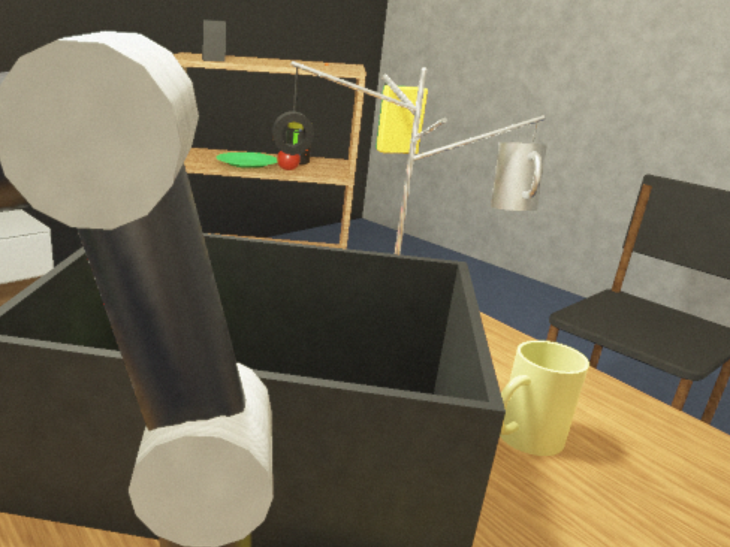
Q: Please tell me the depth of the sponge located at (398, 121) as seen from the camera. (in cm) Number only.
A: 106.6
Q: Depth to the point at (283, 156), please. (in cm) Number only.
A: 183.4
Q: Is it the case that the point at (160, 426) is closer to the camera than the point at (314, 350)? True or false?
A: True.
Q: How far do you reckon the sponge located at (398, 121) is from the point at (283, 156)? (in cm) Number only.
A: 82.2
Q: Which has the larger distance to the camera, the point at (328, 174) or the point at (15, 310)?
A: point at (328, 174)
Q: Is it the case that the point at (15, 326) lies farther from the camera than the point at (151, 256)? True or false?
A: True.
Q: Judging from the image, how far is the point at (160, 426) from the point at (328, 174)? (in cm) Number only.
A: 161.2
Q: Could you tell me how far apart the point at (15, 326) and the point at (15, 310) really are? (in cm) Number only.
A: 1.4
